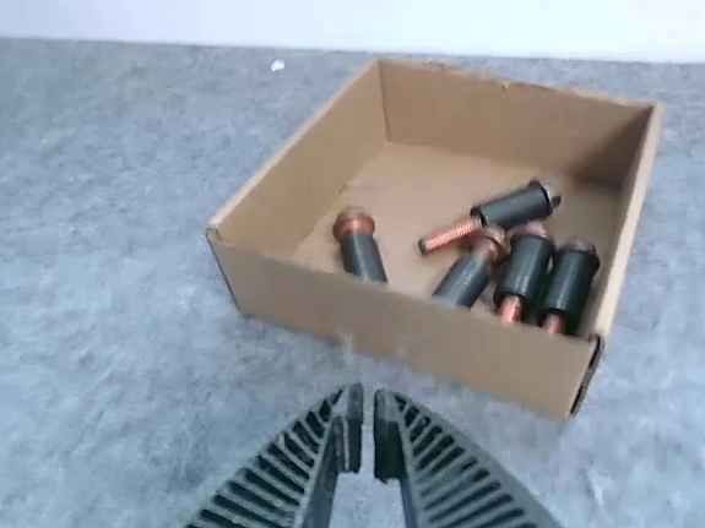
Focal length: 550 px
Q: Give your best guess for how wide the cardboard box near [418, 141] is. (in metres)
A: 0.150 metres
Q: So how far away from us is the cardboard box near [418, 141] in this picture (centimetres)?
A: 32.5 centimetres
